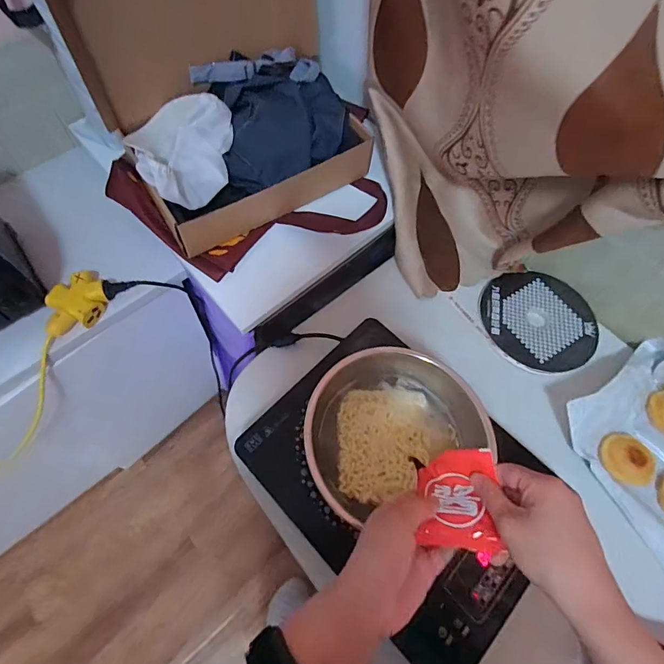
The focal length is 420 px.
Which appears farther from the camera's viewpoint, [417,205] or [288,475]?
[417,205]

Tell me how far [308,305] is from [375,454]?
282 mm

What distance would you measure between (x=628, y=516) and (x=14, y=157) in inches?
46.84

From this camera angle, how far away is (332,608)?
0.33 metres

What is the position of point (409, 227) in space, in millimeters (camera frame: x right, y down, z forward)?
(129, -181, 727)

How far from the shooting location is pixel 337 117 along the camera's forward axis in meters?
0.71

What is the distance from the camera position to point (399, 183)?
706 millimetres

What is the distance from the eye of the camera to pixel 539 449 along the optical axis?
2.115ft

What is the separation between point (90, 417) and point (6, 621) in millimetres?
542

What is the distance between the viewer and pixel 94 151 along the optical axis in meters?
0.80

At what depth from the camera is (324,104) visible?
2.298 ft

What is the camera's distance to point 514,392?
68.0 centimetres

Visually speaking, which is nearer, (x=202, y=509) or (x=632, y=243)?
(x=632, y=243)

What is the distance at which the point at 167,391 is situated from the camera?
1477 mm

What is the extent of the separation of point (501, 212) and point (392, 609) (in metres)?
0.62

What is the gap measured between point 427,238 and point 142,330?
99.7 cm

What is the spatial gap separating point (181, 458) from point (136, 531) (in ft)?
0.69

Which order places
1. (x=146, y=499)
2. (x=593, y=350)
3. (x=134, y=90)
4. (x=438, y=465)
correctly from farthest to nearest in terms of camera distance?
(x=146, y=499) > (x=593, y=350) > (x=134, y=90) > (x=438, y=465)

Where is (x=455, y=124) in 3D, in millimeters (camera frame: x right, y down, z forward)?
(175, -300, 604)

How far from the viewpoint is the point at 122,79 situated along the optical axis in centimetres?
60.2

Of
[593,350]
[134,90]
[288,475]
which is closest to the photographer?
[288,475]

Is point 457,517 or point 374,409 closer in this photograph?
point 457,517

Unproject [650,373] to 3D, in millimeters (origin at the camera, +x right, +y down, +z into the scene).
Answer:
(463, 55, 690)
